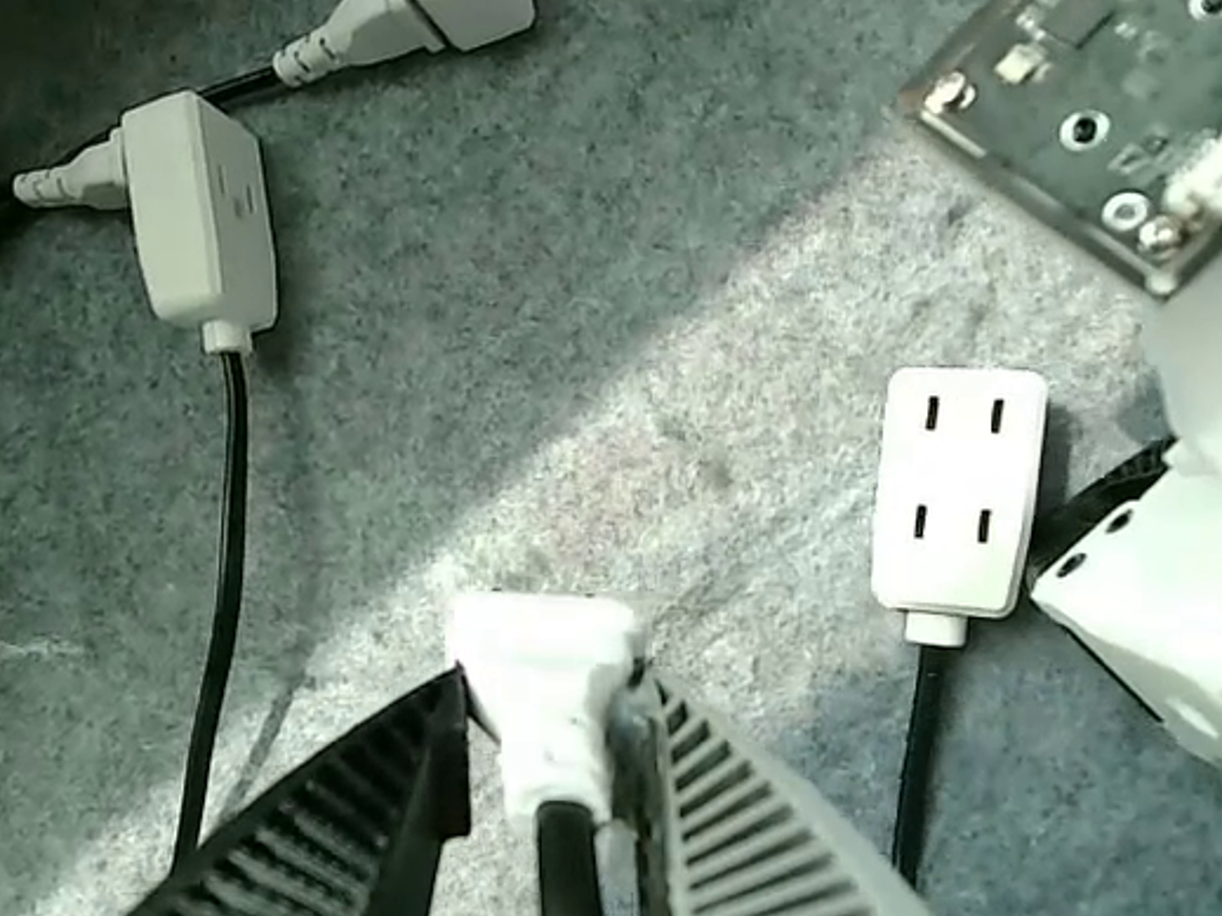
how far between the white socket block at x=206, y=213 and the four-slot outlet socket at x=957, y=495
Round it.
0.17 m
